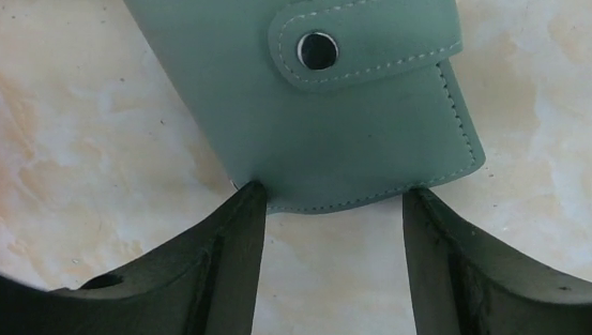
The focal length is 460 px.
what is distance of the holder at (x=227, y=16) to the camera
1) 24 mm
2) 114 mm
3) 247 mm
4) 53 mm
2) 114 mm
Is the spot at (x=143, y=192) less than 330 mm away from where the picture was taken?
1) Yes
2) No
1) Yes
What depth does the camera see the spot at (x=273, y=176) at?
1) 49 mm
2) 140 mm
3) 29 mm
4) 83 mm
2) 140 mm
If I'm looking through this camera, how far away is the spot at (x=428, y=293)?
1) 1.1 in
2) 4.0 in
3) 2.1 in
2) 4.0 in
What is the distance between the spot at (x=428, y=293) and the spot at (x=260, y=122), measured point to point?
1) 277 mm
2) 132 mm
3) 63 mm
3) 63 mm
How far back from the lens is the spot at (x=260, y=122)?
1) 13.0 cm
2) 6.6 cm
1) 13.0 cm
